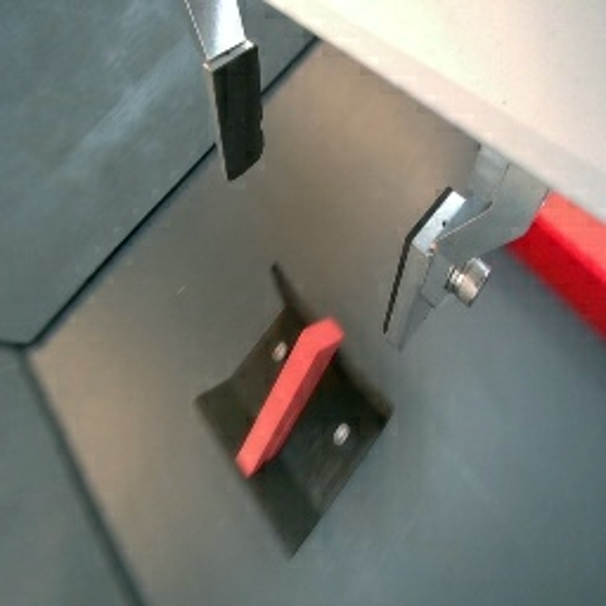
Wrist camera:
How much distance separates the camera from the pink block at (289, 396)? Tell me briefly.
Answer:
Roughly 25.4 cm.
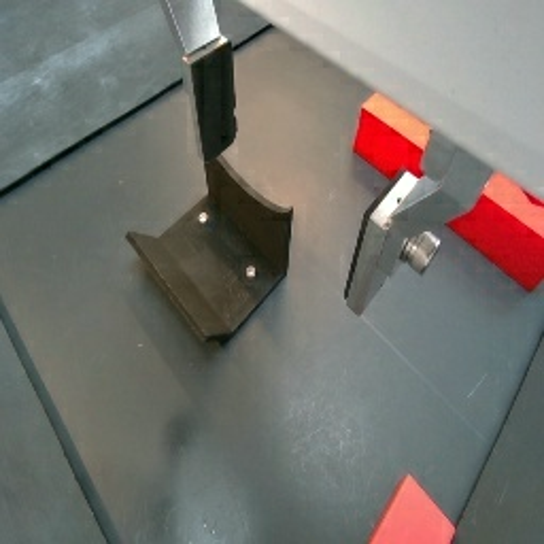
How much distance separates the camera from the spot at pixel (77, 168)? Tell me briefly.
Answer:
Roughly 40.8 cm.
